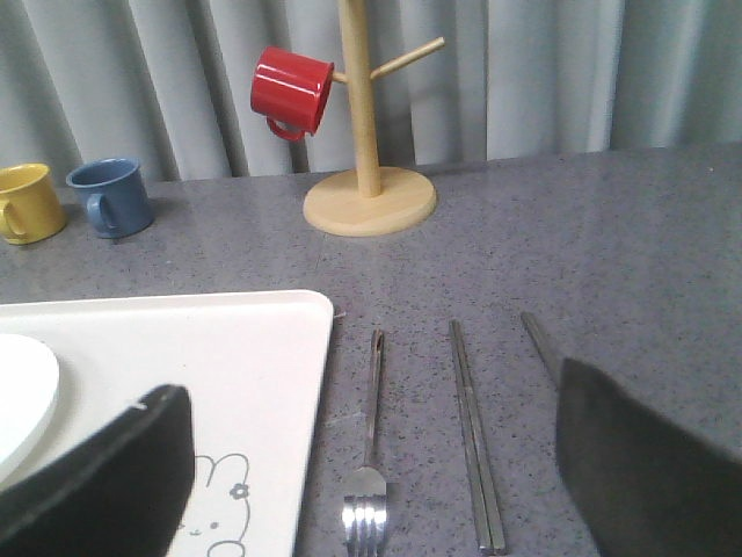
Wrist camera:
**Say someone nudges the slim shiny metal utensil located at x=488, y=522 straight away from the middle of the picture. Would it slide left or right?**
right

**From the camera's view, which way, left or right, would the gripper need to slide to meet the slim shiny metal utensil located at x=488, y=522?**
right

